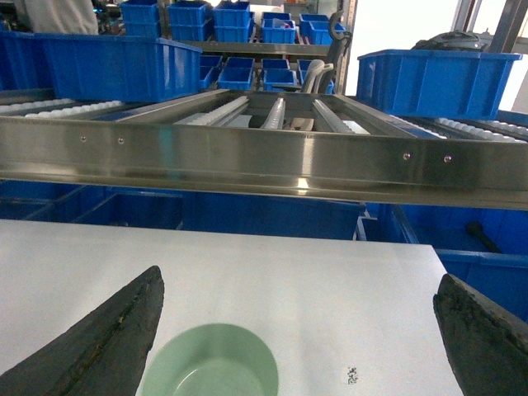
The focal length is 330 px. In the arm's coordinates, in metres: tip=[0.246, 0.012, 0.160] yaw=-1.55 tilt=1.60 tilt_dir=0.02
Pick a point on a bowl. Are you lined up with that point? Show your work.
Bowl: pixel (209, 363)
Going straight down, the gripper lands: below the picture
Offset right in the picture ≈ -0.071 m
Offset up in the picture ≈ 0.145 m
Picture right, in the arm's axes = (cos(yaw), sin(yaw)) = (cos(-1.55), sin(-1.55)) = (0.021, -1.000)
Picture up, in the arm's axes = (-sin(yaw), cos(yaw)) = (1.000, 0.021)
Move = offset right × picture right + offset up × picture up = -0.071 × (0.021, -1.000) + 0.145 × (1.000, 0.021) = (0.144, 0.074) m
Target = tip + move = (0.246, 0.012) + (0.144, 0.074) = (0.390, 0.086) m
Distance to move = √(0.144² + 0.074²) = 0.162 m
Lined up (within 0.02 m)? 0.162 ≥ 0.02, so no
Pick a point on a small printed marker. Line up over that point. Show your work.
Small printed marker: pixel (352, 376)
Going straight down, the gripper lands: below the picture
Offset right in the picture ≈ 0.078 m
Offset up in the picture ≈ 0.139 m
Picture right, in the arm's axes = (cos(yaw), sin(yaw)) = (cos(-1.55), sin(-1.55)) = (0.021, -1.000)
Picture up, in the arm's axes = (-sin(yaw), cos(yaw)) = (1.000, 0.021)
Move = offset right × picture right + offset up × picture up = 0.078 × (0.021, -1.000) + 0.139 × (1.000, 0.021) = (0.141, -0.075) m
Target = tip + move = (0.246, 0.012) + (0.141, -0.075) = (0.387, -0.063) m
Distance to move = √(0.141² + (-0.075)²) = 0.160 m
Lined up before moving (within 0.02 m)? 0.160 ≥ 0.02, so no
